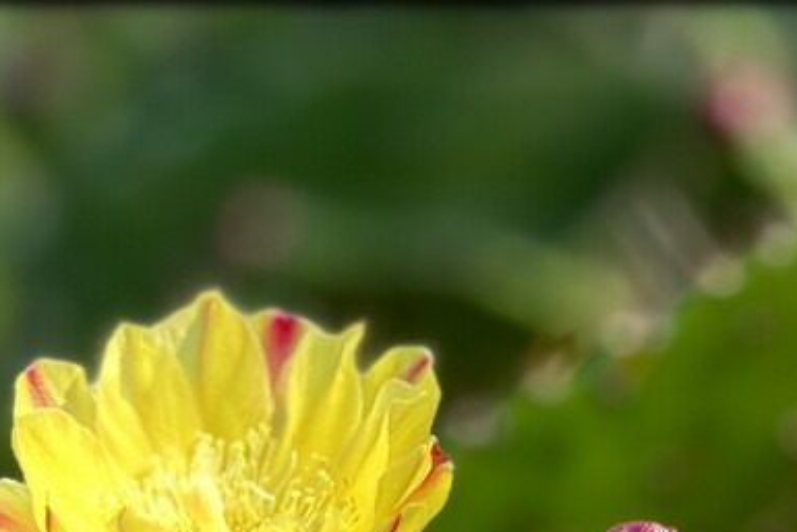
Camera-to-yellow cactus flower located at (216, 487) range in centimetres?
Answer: 44.9
